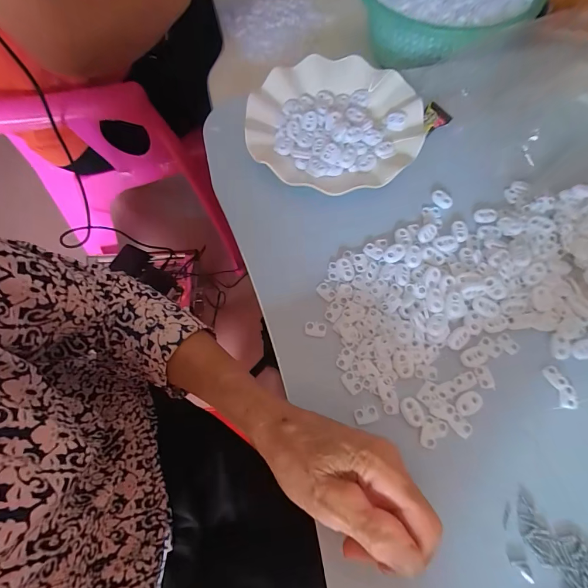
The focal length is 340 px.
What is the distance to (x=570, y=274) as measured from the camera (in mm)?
301

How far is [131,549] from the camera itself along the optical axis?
0.30 m

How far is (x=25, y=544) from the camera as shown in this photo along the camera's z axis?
0.18 m

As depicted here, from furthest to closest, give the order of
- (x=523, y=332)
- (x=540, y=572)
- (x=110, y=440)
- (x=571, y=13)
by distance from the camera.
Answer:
1. (x=571, y=13)
2. (x=110, y=440)
3. (x=523, y=332)
4. (x=540, y=572)

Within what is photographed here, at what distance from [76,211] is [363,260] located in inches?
35.03

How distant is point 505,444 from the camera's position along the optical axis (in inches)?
10.21

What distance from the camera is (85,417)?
0.960 ft

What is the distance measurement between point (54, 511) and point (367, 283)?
27.5 cm

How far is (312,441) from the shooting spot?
8.16 inches

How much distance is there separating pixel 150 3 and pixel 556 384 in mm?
575

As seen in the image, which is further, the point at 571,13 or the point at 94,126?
the point at 94,126

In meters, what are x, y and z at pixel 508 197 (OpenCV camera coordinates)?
(0.217, -0.097, 0.346)

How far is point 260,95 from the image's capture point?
38.1 centimetres

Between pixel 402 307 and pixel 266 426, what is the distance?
0.15 metres

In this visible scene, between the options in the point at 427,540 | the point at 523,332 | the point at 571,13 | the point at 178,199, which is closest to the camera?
the point at 427,540

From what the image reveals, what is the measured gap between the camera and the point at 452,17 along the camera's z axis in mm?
433

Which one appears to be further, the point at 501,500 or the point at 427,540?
the point at 501,500

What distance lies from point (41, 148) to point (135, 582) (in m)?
0.76

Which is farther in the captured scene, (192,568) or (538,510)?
(192,568)

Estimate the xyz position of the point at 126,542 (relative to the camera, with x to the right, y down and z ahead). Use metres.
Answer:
(-0.148, 0.218, 0.301)

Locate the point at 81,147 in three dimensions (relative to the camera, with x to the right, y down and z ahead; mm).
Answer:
(-421, -290, 678)

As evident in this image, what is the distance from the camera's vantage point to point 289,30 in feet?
1.91

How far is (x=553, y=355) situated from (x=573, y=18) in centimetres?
40.9
